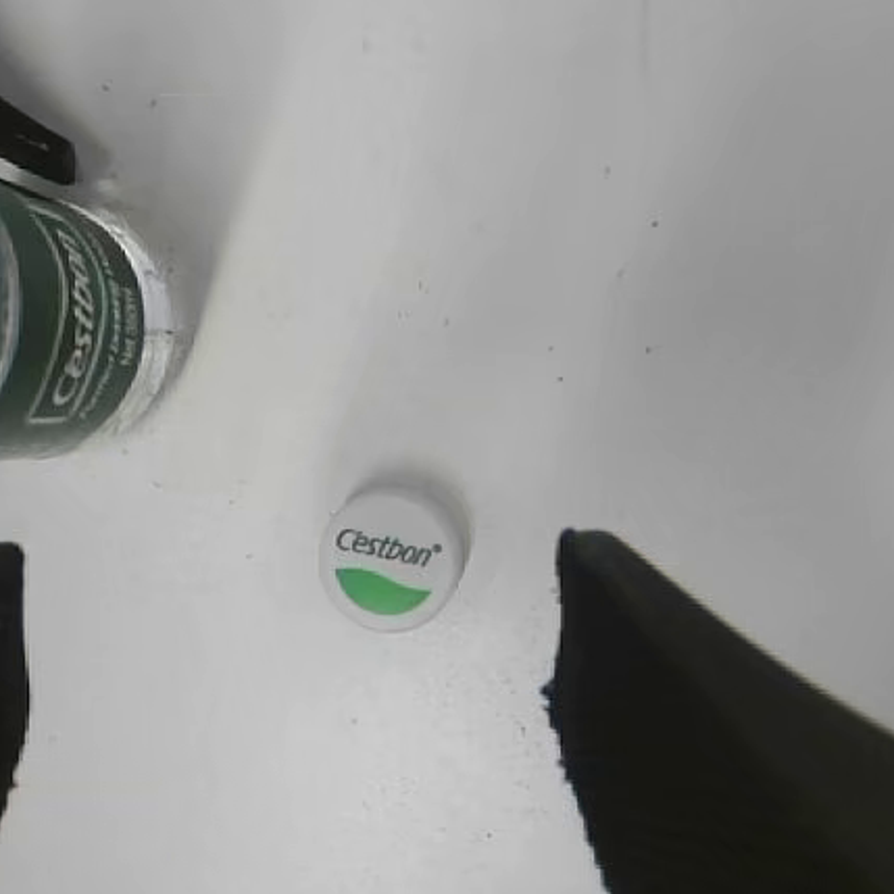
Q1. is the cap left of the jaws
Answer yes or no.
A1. No

